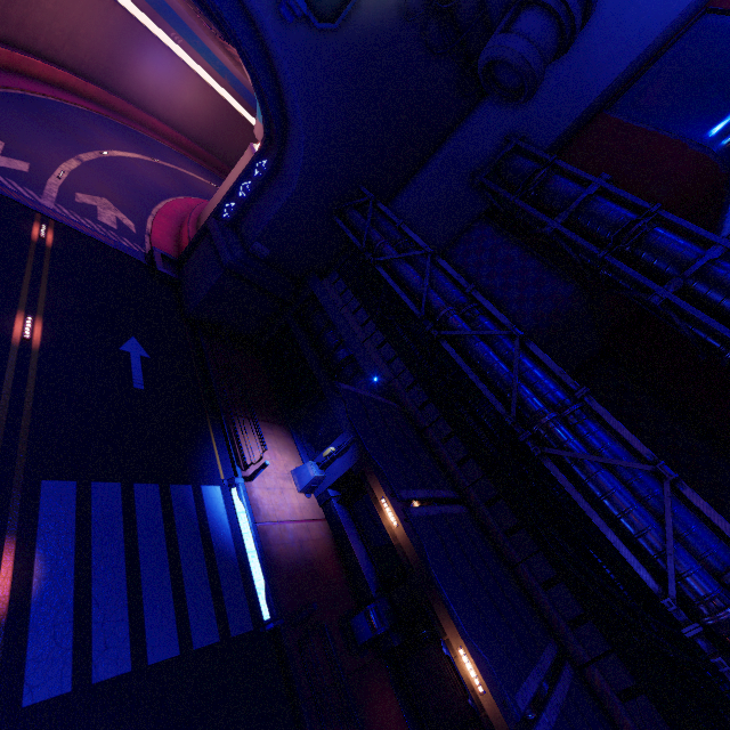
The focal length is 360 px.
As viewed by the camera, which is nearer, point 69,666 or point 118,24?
point 69,666

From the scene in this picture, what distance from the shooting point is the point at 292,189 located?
17000 millimetres

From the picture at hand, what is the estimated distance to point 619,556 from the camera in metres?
10.7

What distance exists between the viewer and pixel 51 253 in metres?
14.9

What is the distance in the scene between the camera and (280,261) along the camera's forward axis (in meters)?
19.3

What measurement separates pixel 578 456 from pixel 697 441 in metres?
13.4

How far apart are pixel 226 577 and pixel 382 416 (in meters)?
6.58

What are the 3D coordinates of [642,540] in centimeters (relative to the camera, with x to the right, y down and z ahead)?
(640, 404, 841)

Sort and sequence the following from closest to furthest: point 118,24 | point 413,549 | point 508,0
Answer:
point 413,549 → point 508,0 → point 118,24

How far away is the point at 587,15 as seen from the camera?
13734 mm

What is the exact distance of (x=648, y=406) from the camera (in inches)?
751

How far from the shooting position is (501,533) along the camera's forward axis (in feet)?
37.2

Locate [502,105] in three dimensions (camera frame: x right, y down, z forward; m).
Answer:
(6.58, -12.42, 17.47)

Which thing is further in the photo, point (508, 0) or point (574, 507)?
point (508, 0)

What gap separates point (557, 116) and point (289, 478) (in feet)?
68.7

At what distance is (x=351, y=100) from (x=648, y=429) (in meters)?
21.3

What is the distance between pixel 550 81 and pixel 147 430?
22750 millimetres

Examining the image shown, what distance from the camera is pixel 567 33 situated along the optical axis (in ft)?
44.2

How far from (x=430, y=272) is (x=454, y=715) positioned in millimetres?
15254

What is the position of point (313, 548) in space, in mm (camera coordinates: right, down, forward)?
(-1944, 6857, 13672)

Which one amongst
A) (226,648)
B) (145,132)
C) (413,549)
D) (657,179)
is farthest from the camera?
(145,132)

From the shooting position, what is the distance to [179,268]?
21.7 meters
